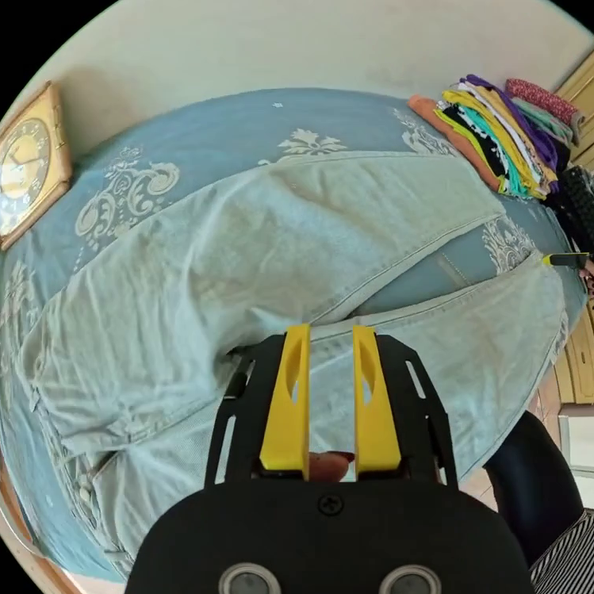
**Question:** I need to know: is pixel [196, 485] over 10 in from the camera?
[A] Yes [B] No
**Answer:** B

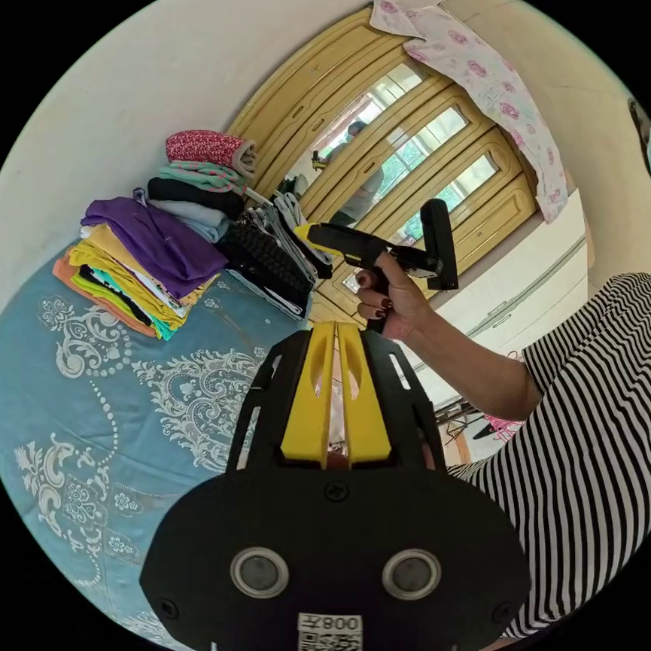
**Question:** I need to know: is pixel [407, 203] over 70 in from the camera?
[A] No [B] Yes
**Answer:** A

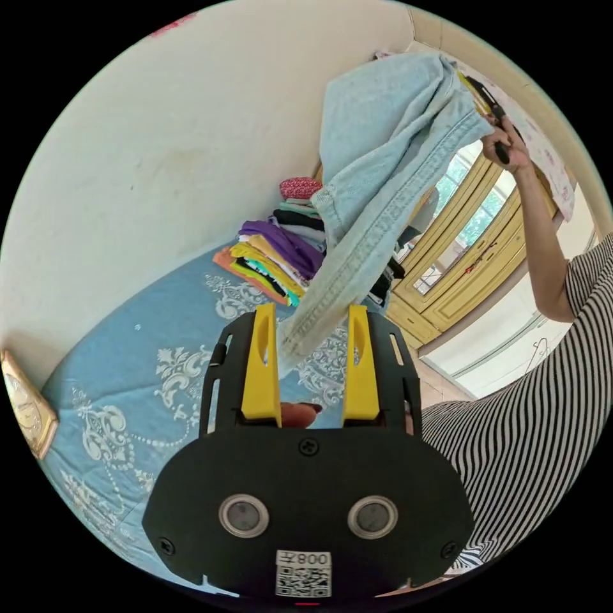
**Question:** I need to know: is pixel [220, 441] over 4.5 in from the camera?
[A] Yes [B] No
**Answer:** B

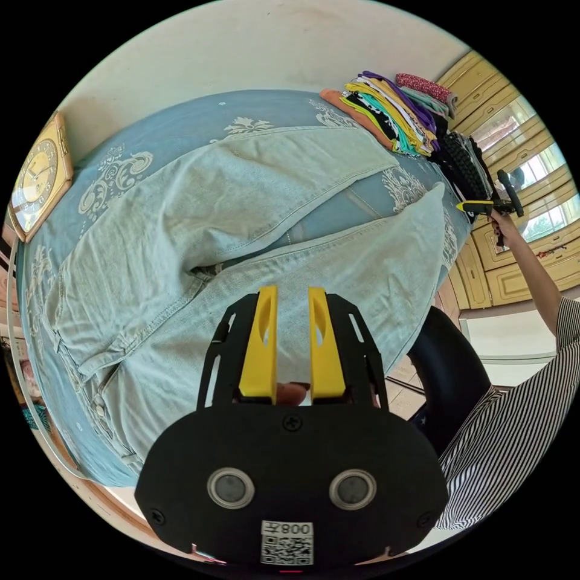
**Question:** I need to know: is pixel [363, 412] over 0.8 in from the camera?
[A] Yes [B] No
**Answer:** A

